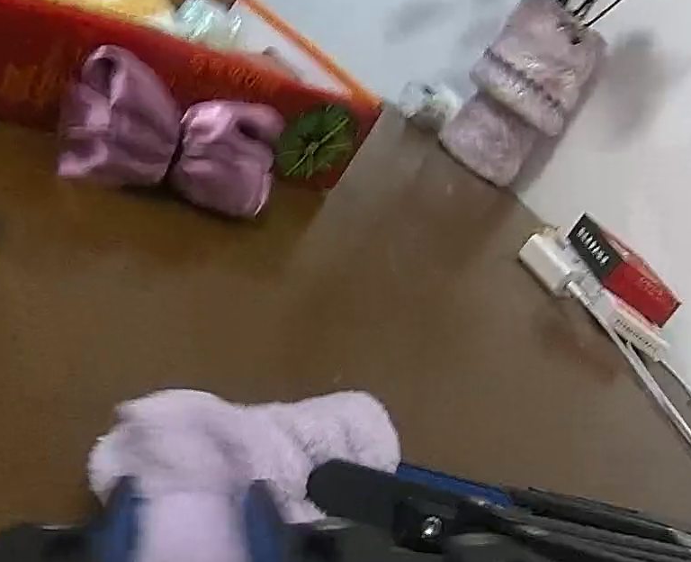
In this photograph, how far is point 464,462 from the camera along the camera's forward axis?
29.5cm

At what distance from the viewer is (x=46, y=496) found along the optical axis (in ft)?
0.523

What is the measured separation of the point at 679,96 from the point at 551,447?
1.842ft

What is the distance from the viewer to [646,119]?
29.68 inches

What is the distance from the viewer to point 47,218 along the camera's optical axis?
25.6 centimetres

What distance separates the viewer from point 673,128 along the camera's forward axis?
725 mm

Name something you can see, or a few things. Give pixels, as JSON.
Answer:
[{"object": "fluffy purple band", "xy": [198, 554]}]

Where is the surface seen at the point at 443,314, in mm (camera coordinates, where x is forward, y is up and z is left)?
(408, -20, -60)

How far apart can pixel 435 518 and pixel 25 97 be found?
0.842 ft

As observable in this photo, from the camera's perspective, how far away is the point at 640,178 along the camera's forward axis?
0.754 meters

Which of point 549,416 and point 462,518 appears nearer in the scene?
point 462,518

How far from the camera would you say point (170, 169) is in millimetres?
315

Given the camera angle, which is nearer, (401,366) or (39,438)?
(39,438)

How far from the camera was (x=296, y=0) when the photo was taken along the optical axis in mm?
1349

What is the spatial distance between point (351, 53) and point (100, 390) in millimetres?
1093

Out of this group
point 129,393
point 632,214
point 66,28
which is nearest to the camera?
point 129,393

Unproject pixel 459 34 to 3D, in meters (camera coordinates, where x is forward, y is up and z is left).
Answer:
(1.002, 0.383, -0.192)

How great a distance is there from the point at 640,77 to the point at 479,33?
0.955 feet
